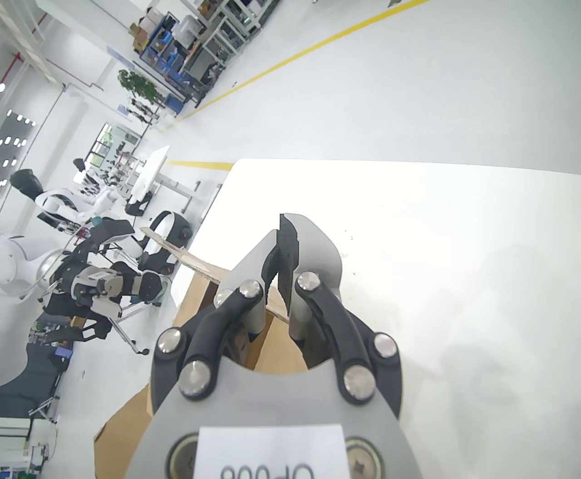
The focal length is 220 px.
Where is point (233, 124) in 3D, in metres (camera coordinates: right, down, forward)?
(-0.638, -1.405, 2.852)

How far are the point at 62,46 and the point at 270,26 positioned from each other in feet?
17.814

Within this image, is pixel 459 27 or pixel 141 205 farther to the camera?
pixel 141 205

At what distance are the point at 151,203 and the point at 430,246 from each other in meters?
4.652

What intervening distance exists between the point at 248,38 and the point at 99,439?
5.640 m

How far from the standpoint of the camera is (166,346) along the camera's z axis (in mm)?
66

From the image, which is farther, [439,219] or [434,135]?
[434,135]

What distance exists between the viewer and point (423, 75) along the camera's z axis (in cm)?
114.6

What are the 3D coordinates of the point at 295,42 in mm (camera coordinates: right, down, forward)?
(173, -2343, 2579)

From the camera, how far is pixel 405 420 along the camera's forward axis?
242 mm

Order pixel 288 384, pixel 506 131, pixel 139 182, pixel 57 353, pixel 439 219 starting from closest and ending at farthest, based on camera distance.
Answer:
pixel 288 384 < pixel 439 219 < pixel 506 131 < pixel 139 182 < pixel 57 353

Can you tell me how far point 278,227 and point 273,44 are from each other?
12.310 feet

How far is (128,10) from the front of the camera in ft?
13.344

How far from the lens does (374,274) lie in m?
0.339

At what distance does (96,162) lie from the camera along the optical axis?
218.33 inches

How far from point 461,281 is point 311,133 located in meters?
1.609

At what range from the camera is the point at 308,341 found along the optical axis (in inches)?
3.43

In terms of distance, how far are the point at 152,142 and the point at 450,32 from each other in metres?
6.513

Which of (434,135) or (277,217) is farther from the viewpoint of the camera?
(434,135)

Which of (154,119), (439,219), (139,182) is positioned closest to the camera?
(439,219)

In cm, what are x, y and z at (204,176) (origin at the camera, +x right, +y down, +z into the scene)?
(-99.4, -71.0, 280.9)

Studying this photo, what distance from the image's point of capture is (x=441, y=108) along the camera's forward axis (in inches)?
39.61

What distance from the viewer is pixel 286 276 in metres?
0.112
